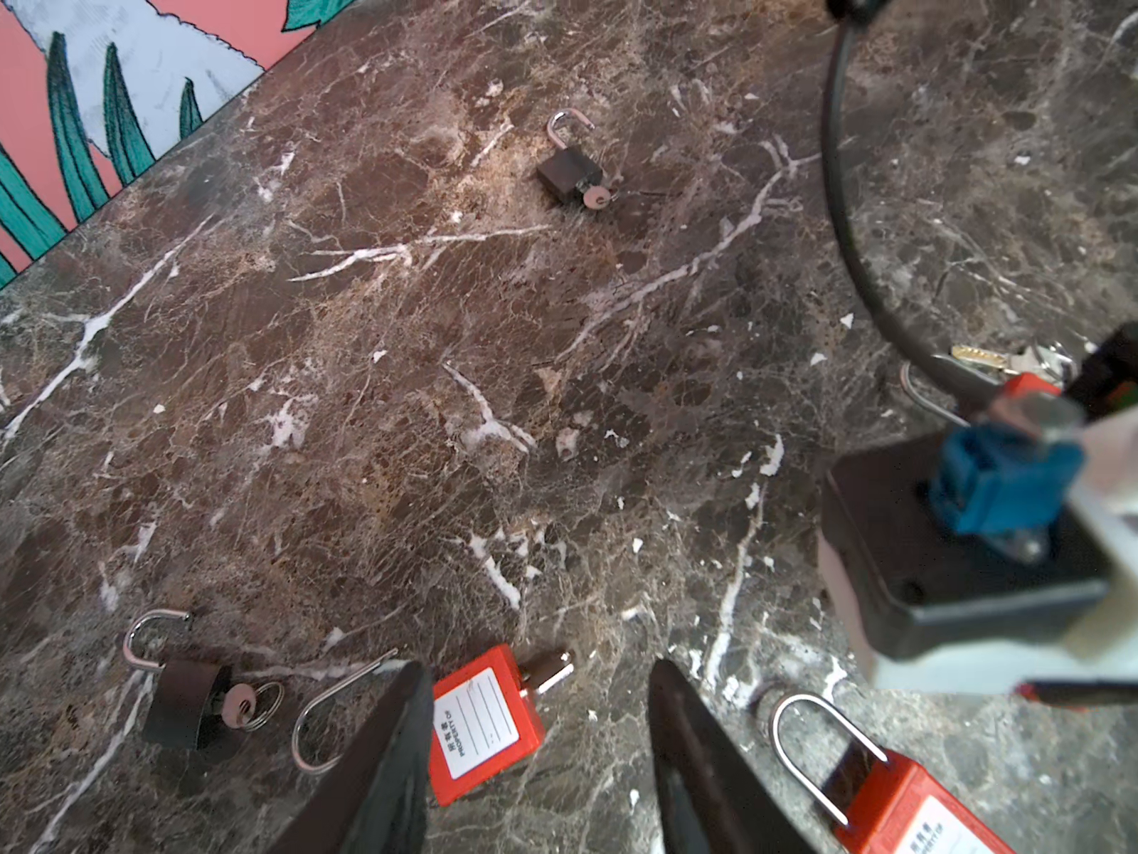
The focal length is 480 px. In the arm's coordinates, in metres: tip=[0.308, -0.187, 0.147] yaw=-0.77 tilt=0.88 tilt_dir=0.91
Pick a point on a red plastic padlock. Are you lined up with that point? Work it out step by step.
Red plastic padlock: at (489, 731)
Spot straight below the gripper: (567, 658)
Gap right in the image: about -0.031 m
Gap up in the image: about -0.024 m
Image right, in the arm's axes = (cos(yaw), sin(yaw)) = (cos(-0.77), sin(-0.77)) = (0.718, -0.696)
Image up, in the arm's axes = (-sin(yaw), cos(yaw)) = (0.696, 0.718)
Move = gap right * image right + gap up * image up = -0.031 * (0.718, -0.696) + (-0.024) * (0.696, 0.718) = (-0.039, 0.004) m
Goal = tip + move = (0.308, -0.187) + (-0.039, 0.004) = (0.269, -0.183) m
Length of the move = sqrt((-0.039)^2 + 0.004^2) = 0.039 m
Lined up (within 0.02 m)? 0.039 >= 0.02, so no
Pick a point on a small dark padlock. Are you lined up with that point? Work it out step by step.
Small dark padlock: at (570, 173)
Spot straight below the gripper: (567, 658)
Gap right in the image: about 0.011 m
Gap up in the image: about 0.257 m
Image right, in the arm's axes = (cos(yaw), sin(yaw)) = (cos(-0.77), sin(-0.77)) = (0.718, -0.696)
Image up, in the arm's axes = (-sin(yaw), cos(yaw)) = (0.696, 0.718)
Move = gap right * image right + gap up * image up = 0.011 * (0.718, -0.696) + 0.257 * (0.696, 0.718) = (0.187, 0.177) m
Goal = tip + move = (0.308, -0.187) + (0.187, 0.177) = (0.495, -0.010) m
Length of the move = sqrt(0.187^2 + 0.177^2) = 0.257 m
Lined up (within 0.02 m)? 0.257 >= 0.02, so no
